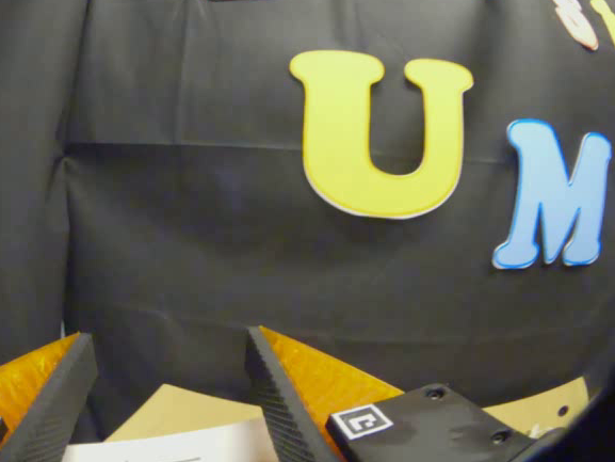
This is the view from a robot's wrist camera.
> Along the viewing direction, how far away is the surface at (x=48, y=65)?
About 19 in.
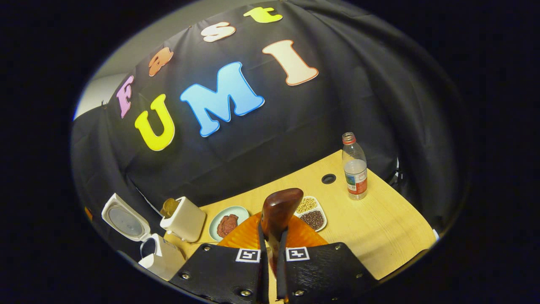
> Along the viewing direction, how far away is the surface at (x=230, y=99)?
About 22 in.
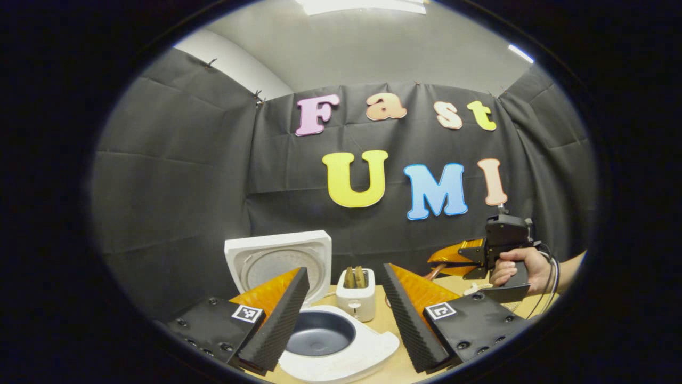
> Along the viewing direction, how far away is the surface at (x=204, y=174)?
About 25 in.
